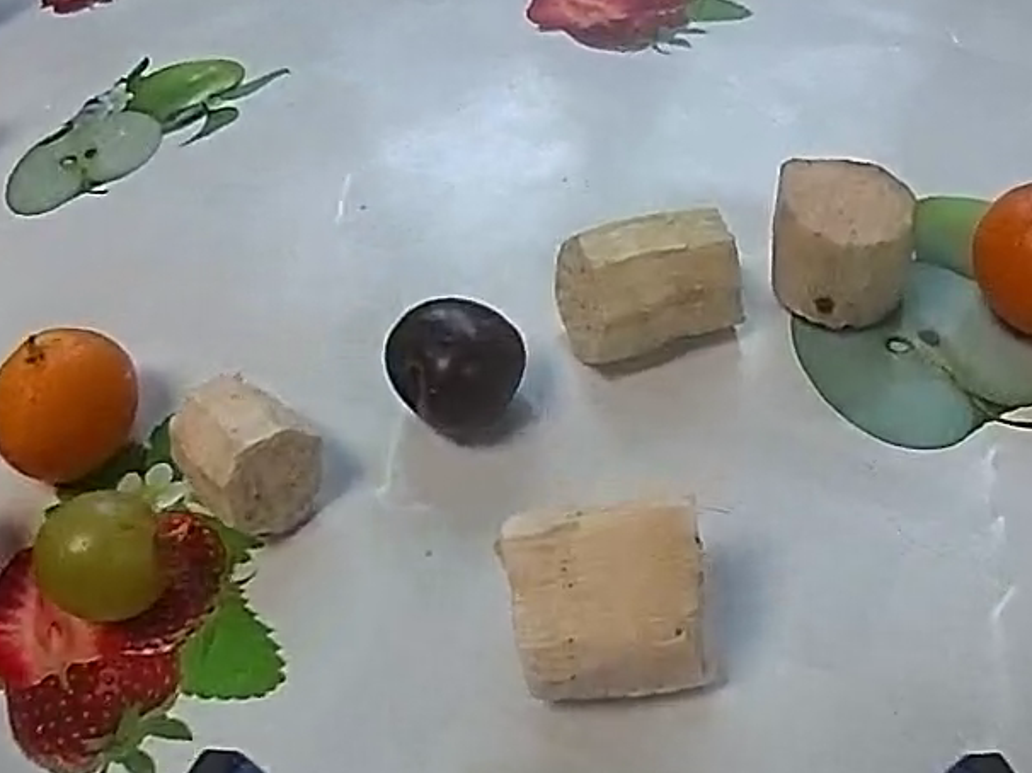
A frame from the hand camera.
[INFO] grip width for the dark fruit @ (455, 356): 0.029 metres
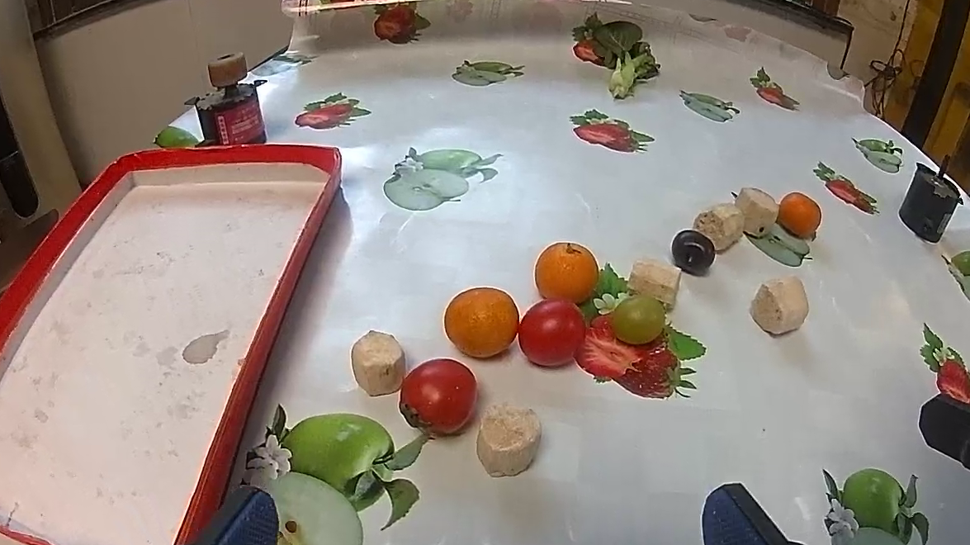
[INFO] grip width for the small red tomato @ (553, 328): 0.029 metres
